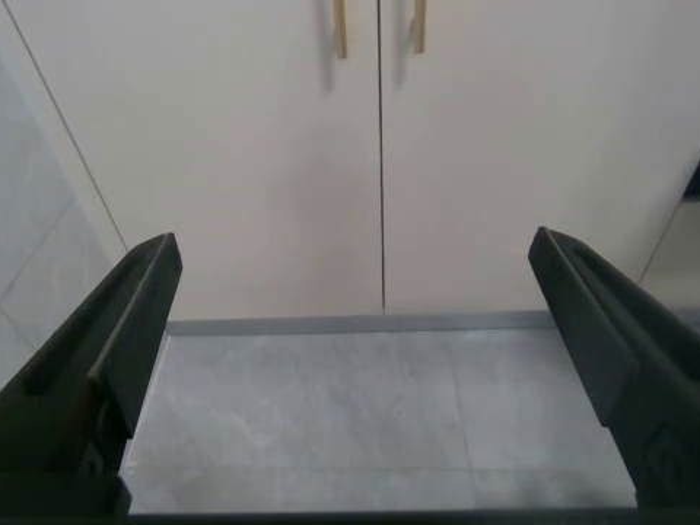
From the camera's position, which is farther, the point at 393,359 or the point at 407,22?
the point at 393,359

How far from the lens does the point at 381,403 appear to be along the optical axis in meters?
0.875

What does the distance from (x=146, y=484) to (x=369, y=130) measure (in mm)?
701

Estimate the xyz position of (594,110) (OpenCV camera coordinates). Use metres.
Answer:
(0.296, -0.185, 0.592)

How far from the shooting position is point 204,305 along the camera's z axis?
0.851 m

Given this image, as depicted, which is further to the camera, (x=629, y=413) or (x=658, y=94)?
(x=658, y=94)

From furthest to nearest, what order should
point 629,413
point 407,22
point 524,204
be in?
point 524,204, point 407,22, point 629,413

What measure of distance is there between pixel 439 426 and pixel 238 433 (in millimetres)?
363

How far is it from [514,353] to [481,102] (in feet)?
1.727

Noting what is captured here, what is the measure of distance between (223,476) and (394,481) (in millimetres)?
293

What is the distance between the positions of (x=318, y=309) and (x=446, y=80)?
45.6cm

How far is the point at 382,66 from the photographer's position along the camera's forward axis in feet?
1.821

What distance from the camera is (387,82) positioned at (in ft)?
1.861

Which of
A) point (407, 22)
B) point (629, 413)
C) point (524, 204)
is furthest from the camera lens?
point (524, 204)

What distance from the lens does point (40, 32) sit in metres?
0.524

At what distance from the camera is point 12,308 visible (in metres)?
0.555

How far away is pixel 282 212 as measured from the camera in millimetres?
703

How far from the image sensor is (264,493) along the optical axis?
2.554ft

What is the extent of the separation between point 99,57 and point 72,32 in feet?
0.120

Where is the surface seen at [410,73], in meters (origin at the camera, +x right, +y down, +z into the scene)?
(0.069, -0.221, 0.561)

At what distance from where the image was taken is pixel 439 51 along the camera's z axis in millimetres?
544

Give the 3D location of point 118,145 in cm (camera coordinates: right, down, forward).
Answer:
(-31.4, -16.0, 62.3)

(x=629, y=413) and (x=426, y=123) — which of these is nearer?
(x=629, y=413)
